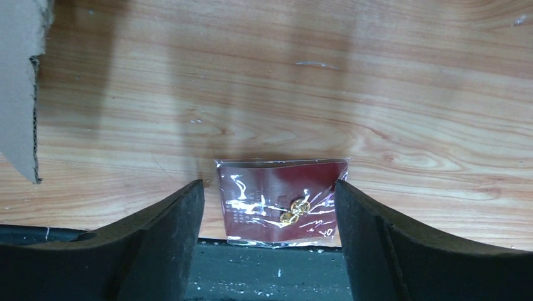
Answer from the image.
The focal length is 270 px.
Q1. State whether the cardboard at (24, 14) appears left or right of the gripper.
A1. It's left for the cardboard at (24, 14).

